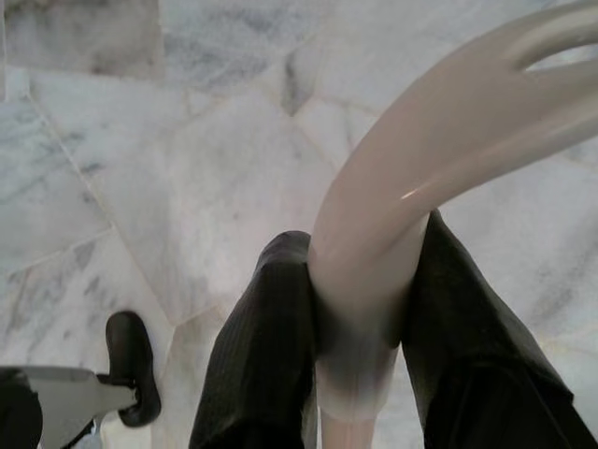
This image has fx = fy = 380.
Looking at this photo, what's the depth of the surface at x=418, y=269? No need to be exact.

roughly 7 centimeters

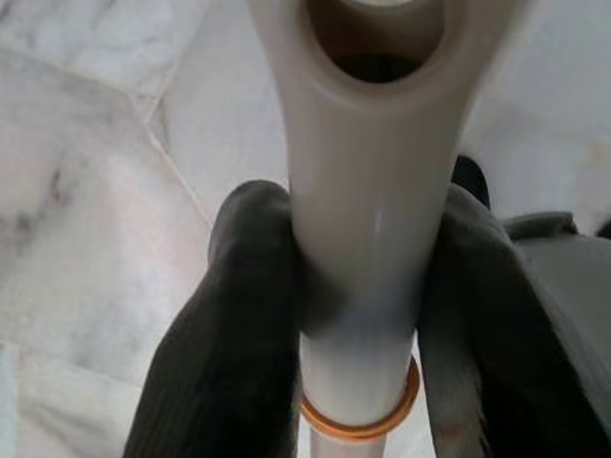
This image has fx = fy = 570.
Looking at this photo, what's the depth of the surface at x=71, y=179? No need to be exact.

roughly 64 centimeters

